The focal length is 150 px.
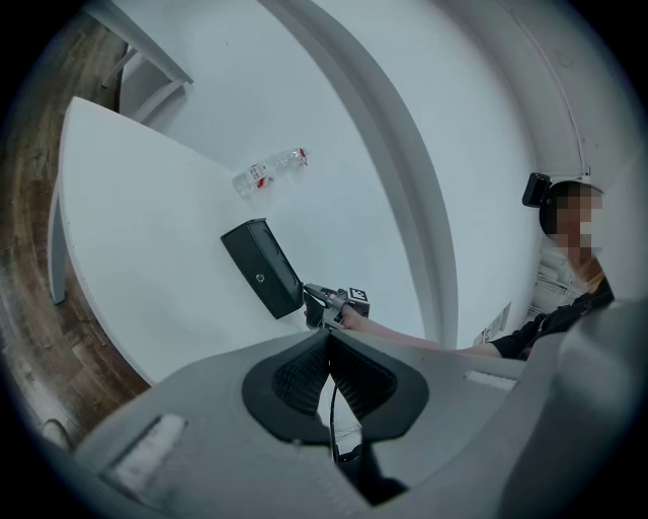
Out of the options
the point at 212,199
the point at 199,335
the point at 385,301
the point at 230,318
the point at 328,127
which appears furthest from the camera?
the point at 385,301

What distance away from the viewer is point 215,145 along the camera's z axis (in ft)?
1.551

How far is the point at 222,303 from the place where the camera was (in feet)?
0.763

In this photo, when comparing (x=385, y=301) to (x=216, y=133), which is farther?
(x=385, y=301)

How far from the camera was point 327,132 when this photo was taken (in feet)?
1.729

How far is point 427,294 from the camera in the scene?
812 mm

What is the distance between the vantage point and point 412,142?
481 mm

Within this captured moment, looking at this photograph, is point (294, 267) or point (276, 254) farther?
point (294, 267)

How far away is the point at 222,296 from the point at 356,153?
68.8 cm

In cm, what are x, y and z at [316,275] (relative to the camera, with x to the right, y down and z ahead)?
(-3.9, 7.6, 69.3)

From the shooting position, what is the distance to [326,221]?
2.078ft

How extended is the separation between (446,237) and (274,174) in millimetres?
754

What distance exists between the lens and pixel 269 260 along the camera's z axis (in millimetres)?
335

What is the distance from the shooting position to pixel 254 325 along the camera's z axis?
0.934ft

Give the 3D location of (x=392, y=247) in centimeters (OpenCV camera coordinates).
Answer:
(32.4, -5.2, 69.9)

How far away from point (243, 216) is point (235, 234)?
209mm

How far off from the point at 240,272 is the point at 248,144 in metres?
0.539

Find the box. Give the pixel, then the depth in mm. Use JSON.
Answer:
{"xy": [261, 267], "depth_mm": 324}
